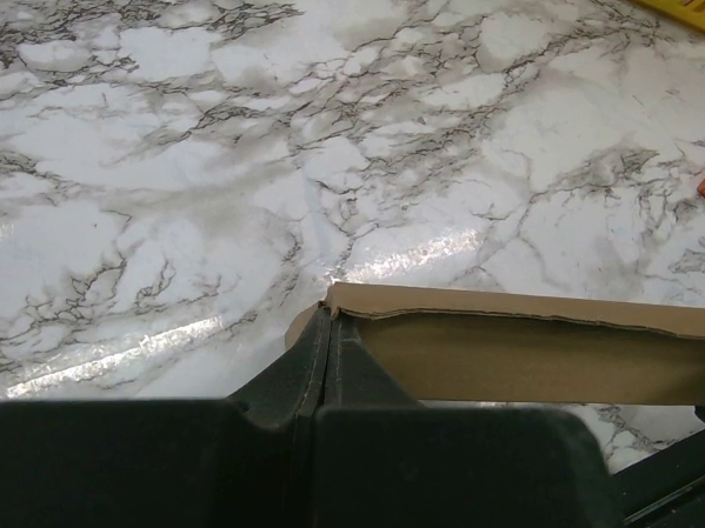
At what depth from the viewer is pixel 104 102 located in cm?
28.9

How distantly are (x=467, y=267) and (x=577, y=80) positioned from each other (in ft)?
0.647

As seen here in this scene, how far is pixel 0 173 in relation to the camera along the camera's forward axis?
266 mm

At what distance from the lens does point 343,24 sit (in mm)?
341

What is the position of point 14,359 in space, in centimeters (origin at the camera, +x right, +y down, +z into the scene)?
(-18.2, 5.1, 24.6)

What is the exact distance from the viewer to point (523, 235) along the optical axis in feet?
1.089

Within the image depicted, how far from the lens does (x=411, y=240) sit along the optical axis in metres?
0.312

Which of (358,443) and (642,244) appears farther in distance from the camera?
(642,244)

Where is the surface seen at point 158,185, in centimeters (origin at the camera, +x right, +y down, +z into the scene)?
(-12.0, -4.9, 28.4)

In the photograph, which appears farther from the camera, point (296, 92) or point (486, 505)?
point (296, 92)

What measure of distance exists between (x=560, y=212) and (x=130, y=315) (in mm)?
303

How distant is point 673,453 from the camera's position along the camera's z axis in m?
0.319

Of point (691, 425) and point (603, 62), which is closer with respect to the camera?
point (691, 425)

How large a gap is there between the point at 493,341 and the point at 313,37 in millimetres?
267

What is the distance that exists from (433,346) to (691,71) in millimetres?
425

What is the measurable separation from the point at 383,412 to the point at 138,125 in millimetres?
308

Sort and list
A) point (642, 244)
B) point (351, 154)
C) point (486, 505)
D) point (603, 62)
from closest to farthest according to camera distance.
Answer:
point (486, 505), point (351, 154), point (642, 244), point (603, 62)

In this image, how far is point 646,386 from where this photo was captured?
18.4 centimetres

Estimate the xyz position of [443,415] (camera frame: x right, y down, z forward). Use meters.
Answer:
(0.007, 0.011, 0.033)

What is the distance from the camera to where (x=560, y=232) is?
1.115 feet

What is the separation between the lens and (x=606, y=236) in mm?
348

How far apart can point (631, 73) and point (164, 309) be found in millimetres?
418

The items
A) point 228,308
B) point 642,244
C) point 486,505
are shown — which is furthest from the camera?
point 642,244
